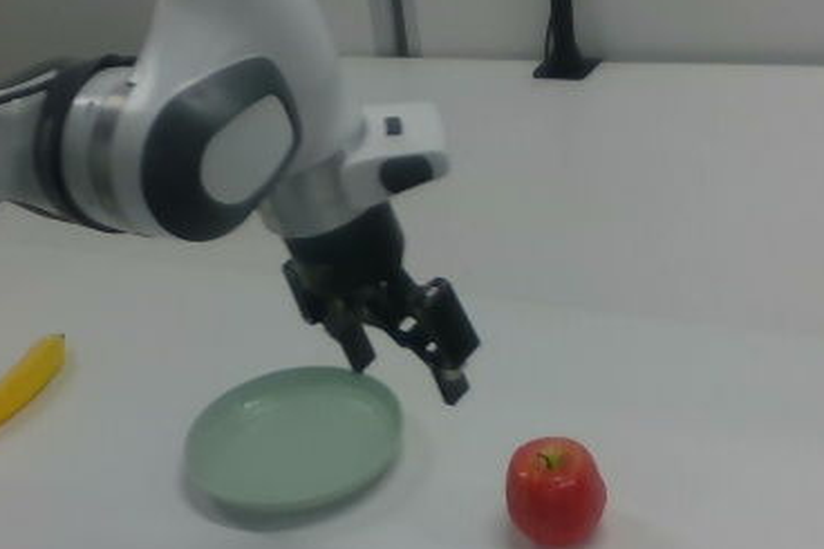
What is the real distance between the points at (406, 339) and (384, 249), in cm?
6.8
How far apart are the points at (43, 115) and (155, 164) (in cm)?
9.9
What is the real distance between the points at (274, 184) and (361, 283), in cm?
9.5
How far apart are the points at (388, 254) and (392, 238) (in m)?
0.011
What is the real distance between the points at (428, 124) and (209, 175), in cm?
17.1
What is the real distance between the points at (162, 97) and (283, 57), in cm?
8.3
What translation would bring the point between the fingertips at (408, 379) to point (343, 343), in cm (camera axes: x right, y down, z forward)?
-4.6, -2.6, 1.0
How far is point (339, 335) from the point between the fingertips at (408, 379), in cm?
6.0
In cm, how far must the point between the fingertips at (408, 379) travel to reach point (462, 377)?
6.0
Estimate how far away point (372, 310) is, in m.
0.902
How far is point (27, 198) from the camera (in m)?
0.809
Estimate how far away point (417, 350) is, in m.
0.908
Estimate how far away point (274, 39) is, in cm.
76.4
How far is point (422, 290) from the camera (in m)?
0.876
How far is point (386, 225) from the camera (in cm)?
86.9
